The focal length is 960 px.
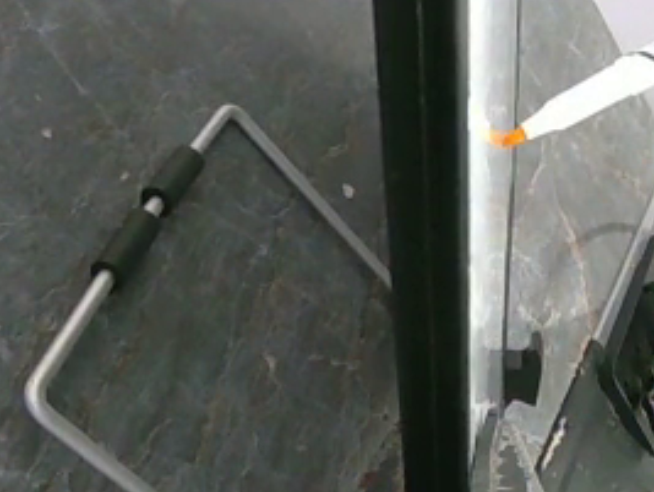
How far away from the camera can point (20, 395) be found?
0.807ft

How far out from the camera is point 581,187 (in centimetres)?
59.3

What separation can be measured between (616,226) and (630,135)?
0.127m

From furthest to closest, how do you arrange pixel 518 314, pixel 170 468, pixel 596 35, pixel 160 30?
pixel 596 35 > pixel 518 314 > pixel 160 30 > pixel 170 468

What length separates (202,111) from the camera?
0.340 m

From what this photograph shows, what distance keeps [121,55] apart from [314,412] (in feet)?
0.429

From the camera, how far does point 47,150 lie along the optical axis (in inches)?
11.12

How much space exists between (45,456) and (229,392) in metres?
0.067

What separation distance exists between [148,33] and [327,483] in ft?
0.526

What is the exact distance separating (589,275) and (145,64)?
1.037ft

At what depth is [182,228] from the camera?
311 millimetres

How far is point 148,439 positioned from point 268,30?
185 millimetres

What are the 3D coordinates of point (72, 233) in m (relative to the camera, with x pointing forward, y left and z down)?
(0.278, 0.069, -0.003)

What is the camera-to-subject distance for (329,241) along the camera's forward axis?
1.207ft

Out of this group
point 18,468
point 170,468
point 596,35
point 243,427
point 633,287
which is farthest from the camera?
point 596,35

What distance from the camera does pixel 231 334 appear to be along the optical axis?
30.9 cm

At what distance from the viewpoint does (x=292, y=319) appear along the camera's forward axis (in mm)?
334

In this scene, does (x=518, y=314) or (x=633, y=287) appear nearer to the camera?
(x=518, y=314)

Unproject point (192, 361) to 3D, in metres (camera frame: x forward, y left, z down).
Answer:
(0.292, 0.039, 0.035)

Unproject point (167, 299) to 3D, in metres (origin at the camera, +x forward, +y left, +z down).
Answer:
(0.295, 0.046, 0.017)

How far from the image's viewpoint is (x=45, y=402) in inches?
9.86

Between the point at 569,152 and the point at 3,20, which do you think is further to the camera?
the point at 569,152
